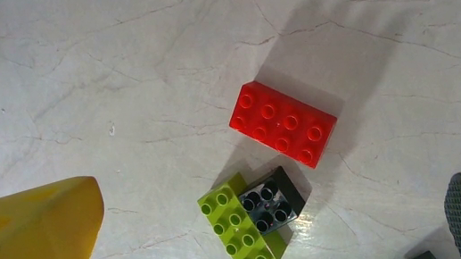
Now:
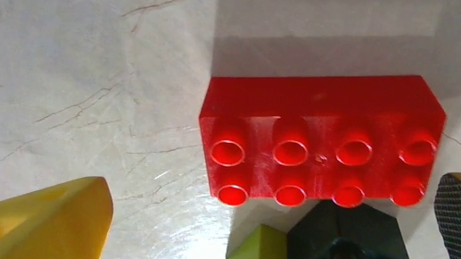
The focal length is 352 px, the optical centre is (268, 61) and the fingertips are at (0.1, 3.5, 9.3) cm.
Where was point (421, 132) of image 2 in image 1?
[318, 125]
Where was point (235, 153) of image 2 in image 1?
[249, 102]
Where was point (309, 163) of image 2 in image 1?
[272, 123]
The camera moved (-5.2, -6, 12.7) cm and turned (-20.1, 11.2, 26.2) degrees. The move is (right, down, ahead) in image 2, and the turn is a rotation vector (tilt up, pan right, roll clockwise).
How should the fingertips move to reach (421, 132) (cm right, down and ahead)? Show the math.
Match in image 1: (318, 125)
Lens distortion: small
With the camera's turn undone = (318, 125) rotated by (20.1, -11.2, -26.2) degrees = (245, -9)
Parallax in x = 245 − 421 = -176 px
Pixels from centre = 245 − 268 = -23 px
Depth = (focal length × move right − pixels from centre × move ahead) / parallax = (352 × (-5.2) − (-23) × 12.7) / (-176) = (-1830.4 − (-292.1)) / (-176) = -1538.3 / (-176) = 8.7 cm
Right of the camera = (x − centre x) × depth / focal length = (421 − 268) × 8.7 / 352 = 3.8 cm
Down from the camera = (y − centre y) × depth / focal length = (132 − 61) × 8.7 / 352 = 1.8 cm
Offset = (right, down, depth) − fingertips = (3.8, 1.8, 8.7) − (0.1, 3.5, 9.3) = (3.7, -1.7, -0.6) cm
Between the fingers? maybe
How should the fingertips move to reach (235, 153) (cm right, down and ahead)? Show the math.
Match in image 1: (249, 102)
Lens distortion: small
With the camera's turn undone = (249, 102) rotated by (20.1, -11.2, -26.2) degrees = (172, 1)
Parallax in y = 1 − 153 = -152 px
Pixels from centre = 1 − 61 = -60 px
Depth = (focal length × move down − pixels from centre × move ahead) / parallax = (352 × (-6) − (-60) × 12.7) / (-152) = (-2112 − (-762)) / (-152) = -1350 / (-152) = 8.9 cm
Right of the camera = (x − centre x) × depth / focal length = (235 − 268) × 8.9 / 352 = -0.8 cm
Down from the camera = (y − centre y) × depth / focal length = (153 − 61) × 8.9 / 352 = 2.3 cm
Offset = (right, down, depth) − fingertips = (-0.8, 2.3, 8.9) − (0.1, 3.5, 9.3) = (-0.9, -1.2, -0.4) cm
Between the fingers? maybe
